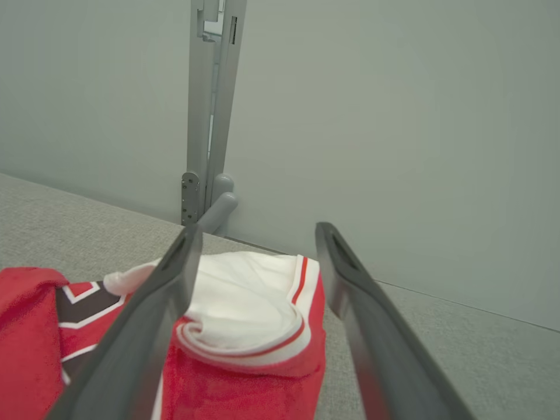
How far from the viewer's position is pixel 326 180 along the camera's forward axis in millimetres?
543

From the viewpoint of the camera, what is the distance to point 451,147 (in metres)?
0.48

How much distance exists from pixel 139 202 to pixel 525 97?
69.6 centimetres

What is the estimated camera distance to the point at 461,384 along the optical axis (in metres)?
0.20

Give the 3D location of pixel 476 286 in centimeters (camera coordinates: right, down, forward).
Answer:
(41.6, 16.2, 65.1)

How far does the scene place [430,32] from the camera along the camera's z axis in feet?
1.29

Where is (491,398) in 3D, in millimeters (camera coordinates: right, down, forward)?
(140, 126, 201)

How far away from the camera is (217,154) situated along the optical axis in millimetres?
535

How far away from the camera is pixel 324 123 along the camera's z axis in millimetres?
480

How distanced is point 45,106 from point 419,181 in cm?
69.7

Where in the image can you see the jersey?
(248, 310)

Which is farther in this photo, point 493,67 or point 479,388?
point 493,67

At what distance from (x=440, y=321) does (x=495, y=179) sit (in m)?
0.37

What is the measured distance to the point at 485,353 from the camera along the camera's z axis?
0.23 m

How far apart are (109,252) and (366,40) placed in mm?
413

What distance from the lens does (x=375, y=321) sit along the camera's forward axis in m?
0.07

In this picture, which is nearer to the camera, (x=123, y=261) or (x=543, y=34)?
(x=123, y=261)

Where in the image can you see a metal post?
(206,117)

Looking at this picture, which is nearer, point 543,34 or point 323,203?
point 543,34
